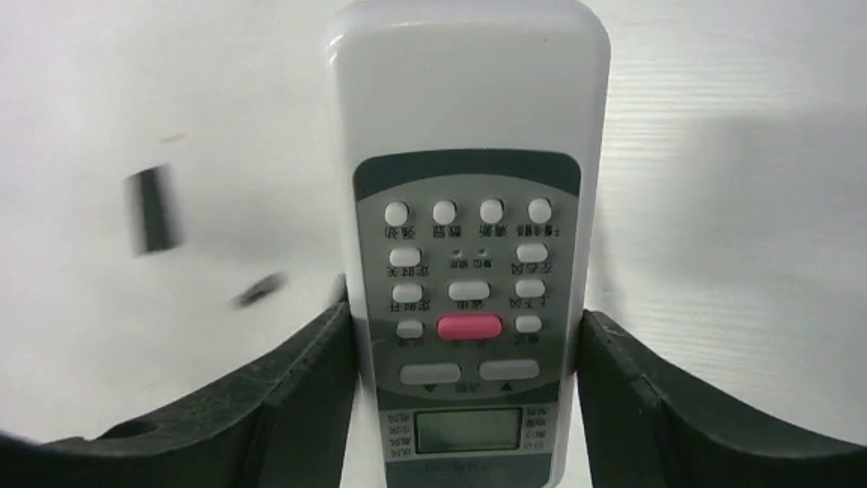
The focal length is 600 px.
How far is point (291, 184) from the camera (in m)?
0.375
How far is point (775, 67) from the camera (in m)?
0.233
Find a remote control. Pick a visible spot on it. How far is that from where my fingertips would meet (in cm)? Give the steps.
Where the fingertips would meet: at (466, 322), depth ≈ 14.9 cm
Remote control: at (467, 95), depth ≈ 11.2 cm
Forward = object depth - fingertip depth = 11.2 - 14.9 = -3.7 cm
Right of the fingertips ≈ 0.1 cm
Down from the fingertips ≈ -4.7 cm
Distance = √(forward² + right² + down²) = √((-3.7)² + 0.1² + (-4.7)²) = 6.0 cm
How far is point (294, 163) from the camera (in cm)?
37.1
